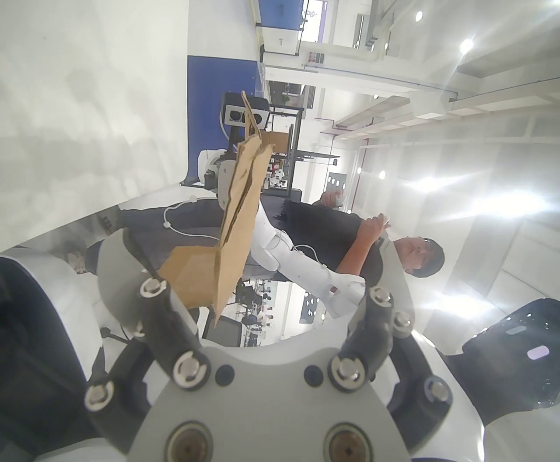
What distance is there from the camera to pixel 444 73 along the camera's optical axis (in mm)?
4551

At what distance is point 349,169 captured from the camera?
7.934 meters

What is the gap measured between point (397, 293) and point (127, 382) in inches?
4.25

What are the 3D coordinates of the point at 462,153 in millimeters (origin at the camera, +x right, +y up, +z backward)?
(4517, 1829, -4704)

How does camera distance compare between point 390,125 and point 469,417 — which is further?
point 390,125

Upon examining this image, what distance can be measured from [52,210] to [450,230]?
20.912 feet

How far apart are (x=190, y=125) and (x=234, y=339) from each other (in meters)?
1.738

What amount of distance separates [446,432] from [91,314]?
102.9cm

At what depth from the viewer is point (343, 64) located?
510.3 cm

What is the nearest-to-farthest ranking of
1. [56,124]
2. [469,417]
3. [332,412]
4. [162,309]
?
[332,412] < [162,309] < [56,124] < [469,417]

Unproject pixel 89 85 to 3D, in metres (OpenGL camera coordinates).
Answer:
(-0.270, 0.215, -0.284)

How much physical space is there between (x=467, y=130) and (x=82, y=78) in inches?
271.24

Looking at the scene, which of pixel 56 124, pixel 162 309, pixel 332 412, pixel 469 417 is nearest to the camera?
pixel 332 412

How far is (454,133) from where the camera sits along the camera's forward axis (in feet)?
16.098

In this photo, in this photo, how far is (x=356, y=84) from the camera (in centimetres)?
535.6

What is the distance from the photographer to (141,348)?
0.077 meters

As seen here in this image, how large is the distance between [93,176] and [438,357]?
0.646 metres

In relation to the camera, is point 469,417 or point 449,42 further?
point 449,42

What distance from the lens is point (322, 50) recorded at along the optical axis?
502.2 centimetres

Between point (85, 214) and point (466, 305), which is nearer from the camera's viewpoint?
point (85, 214)

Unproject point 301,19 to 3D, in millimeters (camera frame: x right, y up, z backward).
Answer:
(602, 4293, -4005)

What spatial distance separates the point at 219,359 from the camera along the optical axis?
6.1 cm

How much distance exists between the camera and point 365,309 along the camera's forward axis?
8.0 centimetres
